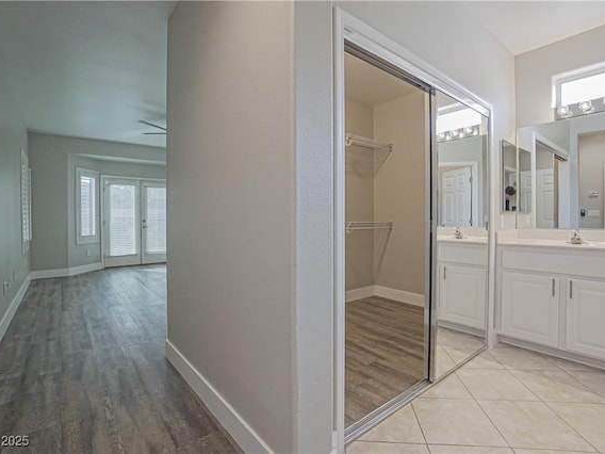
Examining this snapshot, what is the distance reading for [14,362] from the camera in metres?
2.49

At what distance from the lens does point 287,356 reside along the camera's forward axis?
1253 millimetres

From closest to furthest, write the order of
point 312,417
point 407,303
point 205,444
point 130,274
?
point 312,417 < point 205,444 < point 407,303 < point 130,274

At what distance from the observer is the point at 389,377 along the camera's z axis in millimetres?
2196

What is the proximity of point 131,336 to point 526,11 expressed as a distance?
4.19 metres

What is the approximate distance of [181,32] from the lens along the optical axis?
225 centimetres

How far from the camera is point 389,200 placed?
3.81 meters

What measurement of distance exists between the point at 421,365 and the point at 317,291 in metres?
1.54

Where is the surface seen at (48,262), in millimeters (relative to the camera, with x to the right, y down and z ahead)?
(-4564, 641, 5951)

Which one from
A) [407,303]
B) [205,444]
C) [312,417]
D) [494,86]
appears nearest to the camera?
[312,417]

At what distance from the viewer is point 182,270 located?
2.26 metres

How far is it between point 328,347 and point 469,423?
0.99m

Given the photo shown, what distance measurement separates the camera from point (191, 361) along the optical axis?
7.02 ft

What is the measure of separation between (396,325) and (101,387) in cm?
243

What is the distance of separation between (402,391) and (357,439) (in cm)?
57

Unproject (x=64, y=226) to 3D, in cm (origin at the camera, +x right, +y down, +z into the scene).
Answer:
(-439, -1, 610)

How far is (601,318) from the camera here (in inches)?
86.6

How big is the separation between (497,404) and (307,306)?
1446 mm

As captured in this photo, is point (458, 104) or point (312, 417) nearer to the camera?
point (312, 417)

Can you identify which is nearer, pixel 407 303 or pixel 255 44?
pixel 255 44

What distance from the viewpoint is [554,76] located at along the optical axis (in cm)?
281

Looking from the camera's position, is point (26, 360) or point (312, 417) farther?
point (26, 360)

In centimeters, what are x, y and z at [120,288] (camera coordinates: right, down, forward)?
(-280, 94, 508)
